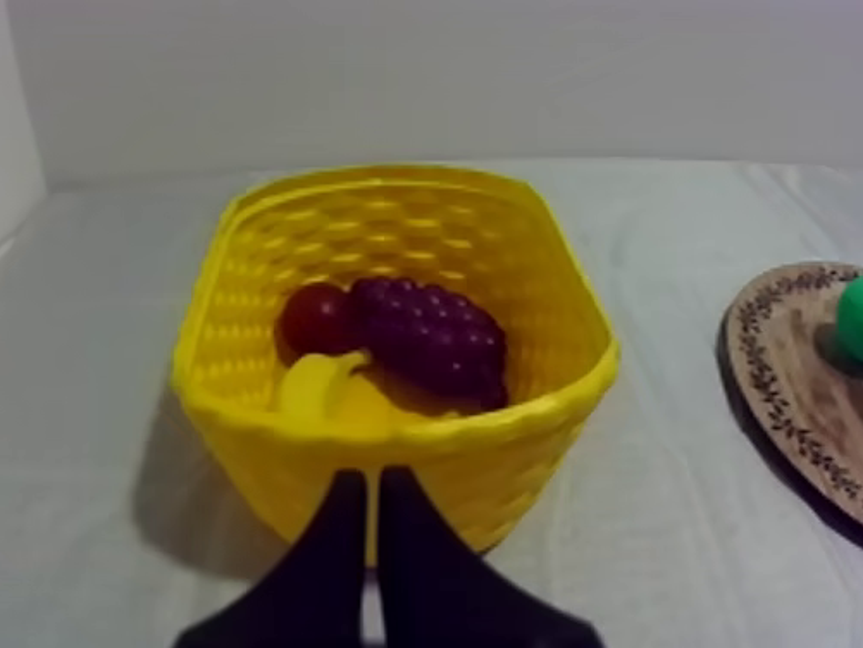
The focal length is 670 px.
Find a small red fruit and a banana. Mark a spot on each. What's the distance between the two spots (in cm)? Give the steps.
Small red fruit: pixel (314, 316), depth ≈ 40.3 cm
Banana: pixel (326, 383), depth ≈ 36.8 cm
Difference in the image plane ≈ 3.9 cm
Depth difference = 40.3 − 36.8 = 3.5 cm
Distance = √(difference in the image plane² + depth difference²) = √(3.9² + 3.5²) = 5.2 cm
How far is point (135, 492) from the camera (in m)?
0.35
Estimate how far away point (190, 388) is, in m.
0.26
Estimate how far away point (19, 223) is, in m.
0.63
